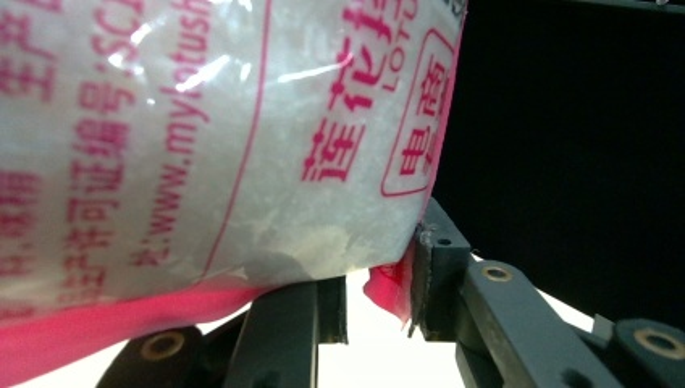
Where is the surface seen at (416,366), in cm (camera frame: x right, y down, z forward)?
(4.0, 9.4, 19.2)

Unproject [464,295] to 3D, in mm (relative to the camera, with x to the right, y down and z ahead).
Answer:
(26, 21, 74)

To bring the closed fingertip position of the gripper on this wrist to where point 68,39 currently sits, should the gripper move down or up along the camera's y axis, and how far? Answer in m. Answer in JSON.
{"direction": "up", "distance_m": 0.023}

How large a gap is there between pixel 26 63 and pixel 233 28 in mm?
21

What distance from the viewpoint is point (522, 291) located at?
0.067m

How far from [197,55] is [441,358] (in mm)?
208

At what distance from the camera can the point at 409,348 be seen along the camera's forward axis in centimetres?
20.2

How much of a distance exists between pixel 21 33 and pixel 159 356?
46 millimetres

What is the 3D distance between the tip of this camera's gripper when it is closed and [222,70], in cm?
7.8

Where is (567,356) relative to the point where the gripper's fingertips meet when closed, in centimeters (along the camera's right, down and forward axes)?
(2.4, 1.6, -6.2)

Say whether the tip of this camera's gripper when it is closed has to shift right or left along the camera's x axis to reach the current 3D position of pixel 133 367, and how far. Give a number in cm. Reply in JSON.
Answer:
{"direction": "left", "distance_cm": 4.1}

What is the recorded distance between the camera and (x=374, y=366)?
18.7cm

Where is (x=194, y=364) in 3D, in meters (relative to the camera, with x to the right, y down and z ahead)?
(-0.023, 0.026, 0.053)

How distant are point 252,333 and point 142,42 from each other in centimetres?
4.4

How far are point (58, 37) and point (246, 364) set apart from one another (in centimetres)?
4.6

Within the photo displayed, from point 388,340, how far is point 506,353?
0.158m

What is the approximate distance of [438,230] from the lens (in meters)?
0.081

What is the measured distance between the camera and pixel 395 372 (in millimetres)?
187

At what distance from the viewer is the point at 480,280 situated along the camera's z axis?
0.070 meters

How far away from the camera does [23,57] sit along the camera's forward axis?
0.035 meters

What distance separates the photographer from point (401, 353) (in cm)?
19.8

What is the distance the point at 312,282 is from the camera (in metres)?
0.068
